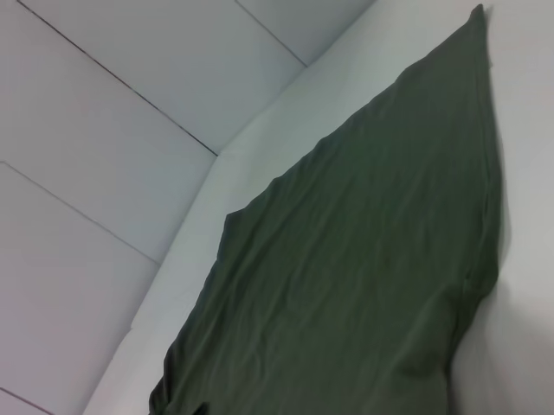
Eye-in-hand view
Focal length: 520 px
Q1. Let me know the depth of the spot at (27, 213).
A1. 44.2 in

Q2. From the camera, how far is the spot at (153, 163)?
A2. 53.3 in

Q3. What's the distance to the spot at (196, 341) from the camera position?
A3. 27.1 in

Q4. What distance is there between the spot at (153, 163) and the spot at (125, 30)?
A4. 12.9 in

Q5. Estimate depth: the spot at (535, 236).
A5. 13.1 in

Q6. Is the spot at (514, 60) set back farther from the camera than the spot at (122, 278)? Write 1 for yes and 0 for no.
A6. 0

Q7. Given 26 in, is the spot at (125, 30) nearer the camera than that? Write 1 for yes and 0 for no.
A7. 0

Q8. What's the as-the-crow-flies distance from the spot at (535, 236) to the spot at (514, 60)?
A8. 8.7 in

